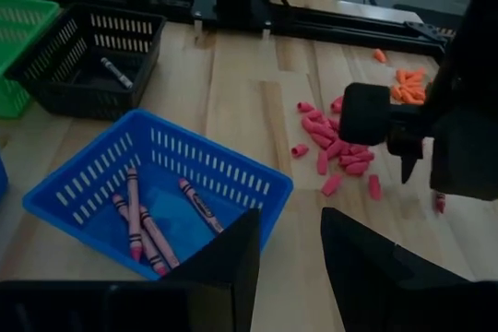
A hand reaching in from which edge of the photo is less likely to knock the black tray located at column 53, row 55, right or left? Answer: right
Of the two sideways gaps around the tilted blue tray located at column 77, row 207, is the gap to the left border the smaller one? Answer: yes
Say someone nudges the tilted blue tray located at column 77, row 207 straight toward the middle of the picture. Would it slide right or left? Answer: right
